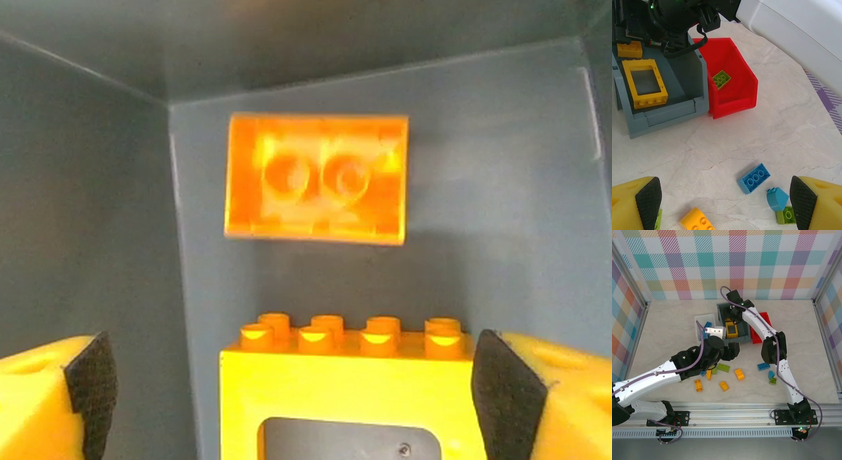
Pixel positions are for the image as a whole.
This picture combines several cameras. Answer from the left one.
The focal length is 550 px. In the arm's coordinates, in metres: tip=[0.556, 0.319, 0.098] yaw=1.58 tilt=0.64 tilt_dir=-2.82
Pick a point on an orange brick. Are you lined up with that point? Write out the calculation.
Orange brick: at (318, 177)
Spot straight below the gripper: (338, 318)
Offset right in the image ~ -0.004 m
Offset up in the image ~ 0.037 m
Image right, in the arm's axes = (cos(yaw), sin(yaw)) = (cos(1.58), sin(1.58)) = (-0.009, 1.000)
Image up, in the arm's axes = (-sin(yaw), cos(yaw)) = (-1.000, -0.009)
Move = offset right * image right + offset up * image up = -0.004 * (-0.009, 1.000) + 0.037 * (-1.000, -0.009) = (-0.037, -0.004) m
Goal = tip + move = (0.556, 0.319) + (-0.037, -0.004) = (0.519, 0.315) m
Distance to move = sqrt((-0.037)**2 + (-0.004)**2) = 0.037 m
Lined up (within 0.02 m)? 0.037 >= 0.02, so no
